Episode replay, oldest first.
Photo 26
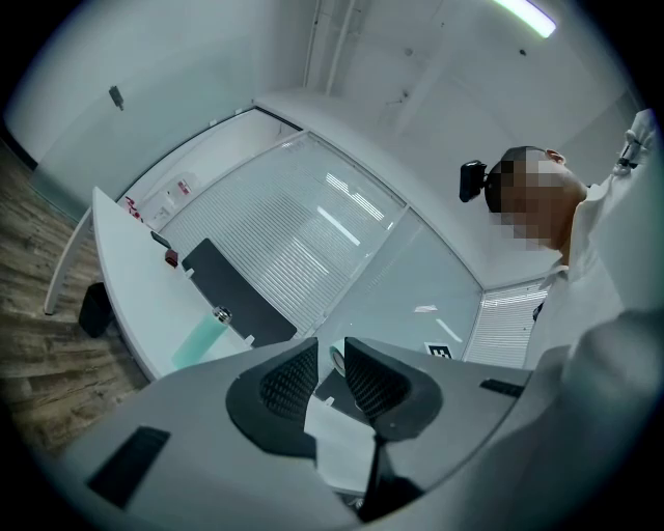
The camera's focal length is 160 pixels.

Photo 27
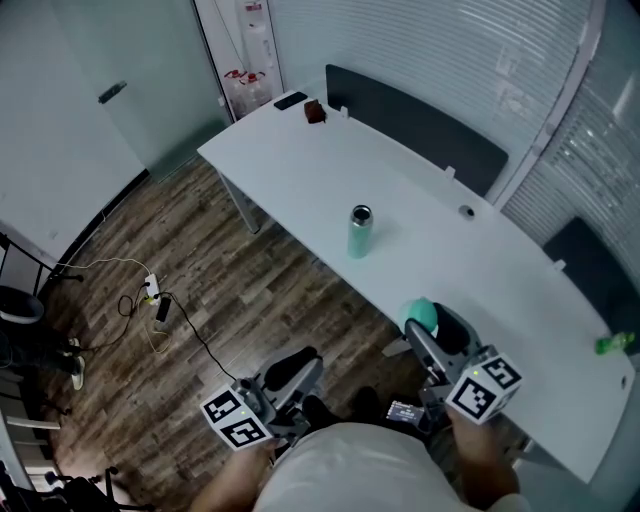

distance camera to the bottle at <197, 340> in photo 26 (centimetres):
30.6
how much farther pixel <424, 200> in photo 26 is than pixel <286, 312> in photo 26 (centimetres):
52.0
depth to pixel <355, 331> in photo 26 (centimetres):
92.9
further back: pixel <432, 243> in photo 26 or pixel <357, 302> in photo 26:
pixel <432, 243> in photo 26
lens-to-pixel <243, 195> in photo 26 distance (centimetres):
101.5
